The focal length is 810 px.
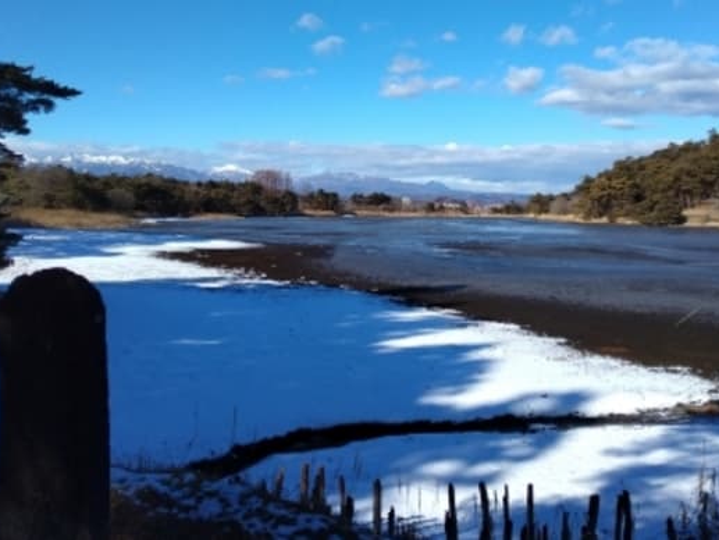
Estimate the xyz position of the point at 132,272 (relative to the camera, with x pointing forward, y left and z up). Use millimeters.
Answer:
(25989, 7246, -67)

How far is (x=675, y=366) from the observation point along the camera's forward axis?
12967 millimetres

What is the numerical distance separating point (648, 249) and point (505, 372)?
33011 mm

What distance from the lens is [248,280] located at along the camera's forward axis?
25.1 metres

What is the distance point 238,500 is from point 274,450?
399cm

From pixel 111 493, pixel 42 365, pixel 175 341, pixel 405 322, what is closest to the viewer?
pixel 42 365

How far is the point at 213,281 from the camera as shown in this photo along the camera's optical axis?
24.2 meters

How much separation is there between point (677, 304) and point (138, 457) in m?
16.2

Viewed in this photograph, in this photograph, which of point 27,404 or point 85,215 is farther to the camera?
point 85,215

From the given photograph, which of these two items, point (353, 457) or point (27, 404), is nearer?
point (27, 404)

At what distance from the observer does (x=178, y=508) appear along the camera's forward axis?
4.61 meters

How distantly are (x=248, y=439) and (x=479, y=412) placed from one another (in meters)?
2.99

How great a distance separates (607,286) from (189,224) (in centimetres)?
5111

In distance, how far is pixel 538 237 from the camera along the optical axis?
56.1 m

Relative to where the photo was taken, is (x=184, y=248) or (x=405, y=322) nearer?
(x=405, y=322)

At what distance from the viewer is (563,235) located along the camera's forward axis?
191 feet

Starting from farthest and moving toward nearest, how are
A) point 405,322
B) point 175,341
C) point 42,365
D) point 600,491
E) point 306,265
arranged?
point 306,265, point 405,322, point 175,341, point 600,491, point 42,365

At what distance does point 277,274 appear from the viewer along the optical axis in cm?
2733

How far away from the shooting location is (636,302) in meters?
20.7

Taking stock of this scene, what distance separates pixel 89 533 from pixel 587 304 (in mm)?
18521

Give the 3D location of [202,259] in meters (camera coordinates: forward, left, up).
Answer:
(32.54, 6.29, 0.42)

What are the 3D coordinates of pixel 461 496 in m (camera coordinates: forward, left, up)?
(7.11, -0.89, -1.99)

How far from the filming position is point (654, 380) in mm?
11866
